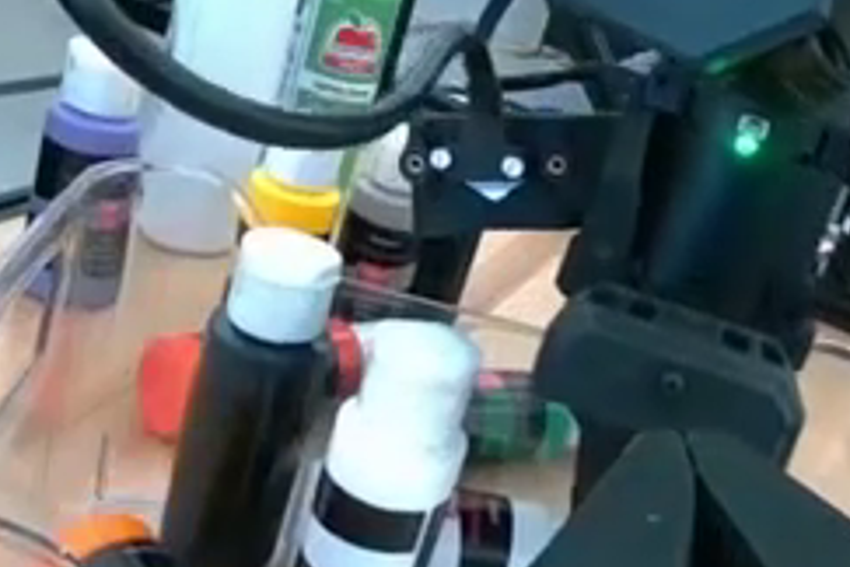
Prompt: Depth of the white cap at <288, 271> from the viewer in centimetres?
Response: It's 29.8 centimeters away.

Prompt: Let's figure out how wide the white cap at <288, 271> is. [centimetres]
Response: 2.6 centimeters wide.

